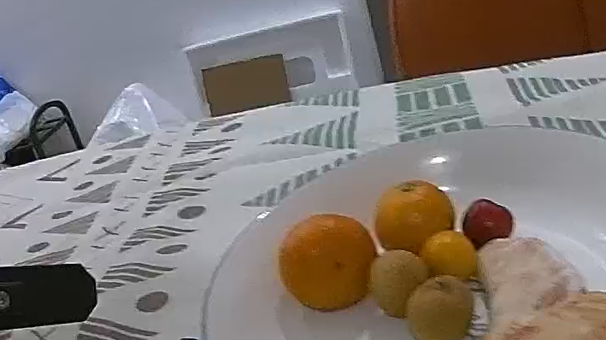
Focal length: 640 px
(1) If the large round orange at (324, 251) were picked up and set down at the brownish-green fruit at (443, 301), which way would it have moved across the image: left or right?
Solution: Right
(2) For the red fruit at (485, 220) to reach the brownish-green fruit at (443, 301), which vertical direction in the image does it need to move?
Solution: Down
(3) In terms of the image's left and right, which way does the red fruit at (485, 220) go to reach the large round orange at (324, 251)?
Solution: Left
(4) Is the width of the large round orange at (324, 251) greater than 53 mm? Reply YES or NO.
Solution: NO
